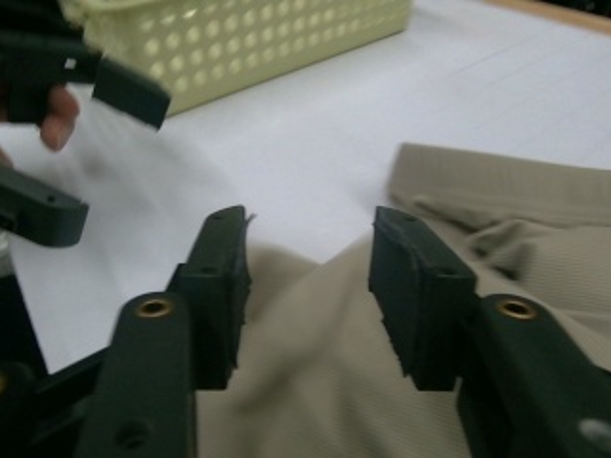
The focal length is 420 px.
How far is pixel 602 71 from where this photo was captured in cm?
34.5

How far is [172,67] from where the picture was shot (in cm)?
28.0

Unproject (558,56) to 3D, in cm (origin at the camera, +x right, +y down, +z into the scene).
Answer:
(21.2, -14.6, 36.4)

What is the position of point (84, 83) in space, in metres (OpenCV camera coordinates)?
(-0.115, -0.076, 0.207)

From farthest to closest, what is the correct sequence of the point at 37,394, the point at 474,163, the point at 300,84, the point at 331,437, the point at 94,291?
the point at 300,84 > the point at 474,163 > the point at 94,291 > the point at 331,437 > the point at 37,394

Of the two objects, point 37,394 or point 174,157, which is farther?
point 174,157

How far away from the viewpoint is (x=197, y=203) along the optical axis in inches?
9.31

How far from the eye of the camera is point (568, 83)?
33.2 centimetres

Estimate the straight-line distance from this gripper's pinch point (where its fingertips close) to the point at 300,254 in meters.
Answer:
0.096

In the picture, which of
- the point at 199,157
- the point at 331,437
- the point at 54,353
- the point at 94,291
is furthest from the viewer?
the point at 199,157

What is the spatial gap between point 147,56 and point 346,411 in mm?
244

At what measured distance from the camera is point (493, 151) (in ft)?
0.883

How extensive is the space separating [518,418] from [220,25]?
295 millimetres

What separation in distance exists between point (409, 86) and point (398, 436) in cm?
26.6

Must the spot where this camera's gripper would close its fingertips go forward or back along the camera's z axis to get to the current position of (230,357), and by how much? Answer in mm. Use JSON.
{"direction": "back", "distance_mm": 34}

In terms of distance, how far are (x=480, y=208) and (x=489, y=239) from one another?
0.053ft

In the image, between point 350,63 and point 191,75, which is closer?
point 191,75

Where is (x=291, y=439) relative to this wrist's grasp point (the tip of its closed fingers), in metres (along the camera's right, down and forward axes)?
(-0.006, 0.069, 0.036)

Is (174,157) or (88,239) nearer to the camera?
(88,239)

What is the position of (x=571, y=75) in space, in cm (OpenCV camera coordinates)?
(20.9, -12.1, 34.0)

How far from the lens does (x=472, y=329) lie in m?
0.074

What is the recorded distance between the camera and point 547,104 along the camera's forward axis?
310 millimetres

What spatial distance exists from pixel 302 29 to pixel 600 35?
0.278m

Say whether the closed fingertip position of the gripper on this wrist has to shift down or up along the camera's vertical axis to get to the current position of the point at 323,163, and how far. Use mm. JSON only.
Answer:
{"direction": "up", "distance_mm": 48}

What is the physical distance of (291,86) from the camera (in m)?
0.332

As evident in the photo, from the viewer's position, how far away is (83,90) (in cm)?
33.4

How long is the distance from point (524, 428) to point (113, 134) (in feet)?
0.985
